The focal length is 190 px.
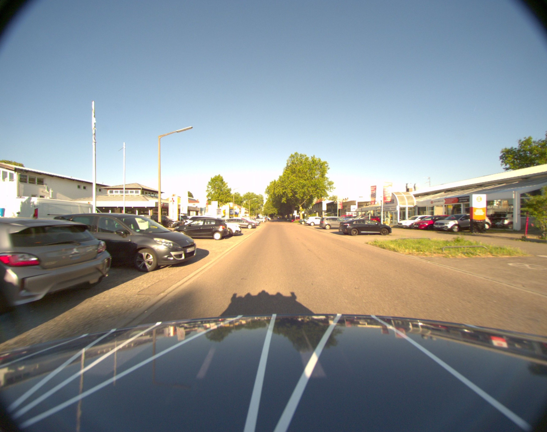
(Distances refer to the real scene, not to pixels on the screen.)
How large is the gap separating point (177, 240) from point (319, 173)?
47089mm

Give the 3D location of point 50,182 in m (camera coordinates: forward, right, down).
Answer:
(30.03, -35.03, -5.48)

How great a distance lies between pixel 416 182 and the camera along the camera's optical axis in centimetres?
4405

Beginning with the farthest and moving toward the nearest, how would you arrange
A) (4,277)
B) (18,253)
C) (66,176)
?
(66,176)
(18,253)
(4,277)

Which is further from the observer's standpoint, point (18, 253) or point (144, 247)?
point (144, 247)

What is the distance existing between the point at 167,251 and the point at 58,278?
2.46m

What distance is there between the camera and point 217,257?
8376 mm

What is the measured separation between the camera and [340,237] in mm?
14094

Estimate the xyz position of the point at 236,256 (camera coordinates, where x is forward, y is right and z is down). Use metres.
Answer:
(8.51, -1.68, 1.71)

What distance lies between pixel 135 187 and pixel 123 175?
1892cm

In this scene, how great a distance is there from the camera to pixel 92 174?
14.5m

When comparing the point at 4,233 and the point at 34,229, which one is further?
the point at 34,229

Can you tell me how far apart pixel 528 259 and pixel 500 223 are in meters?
15.9

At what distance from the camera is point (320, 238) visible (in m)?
13.7

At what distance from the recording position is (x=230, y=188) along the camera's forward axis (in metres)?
60.7

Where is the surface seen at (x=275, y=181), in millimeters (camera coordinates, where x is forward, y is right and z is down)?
(49272, 215, -9522)

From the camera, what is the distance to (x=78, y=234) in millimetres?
3724

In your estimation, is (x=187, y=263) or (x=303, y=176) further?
(x=303, y=176)

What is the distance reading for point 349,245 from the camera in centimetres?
1041

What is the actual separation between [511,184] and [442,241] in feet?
53.5

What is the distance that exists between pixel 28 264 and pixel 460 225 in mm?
24445

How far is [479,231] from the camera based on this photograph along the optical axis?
50.8ft

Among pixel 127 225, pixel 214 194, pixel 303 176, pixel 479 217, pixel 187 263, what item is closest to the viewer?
pixel 187 263
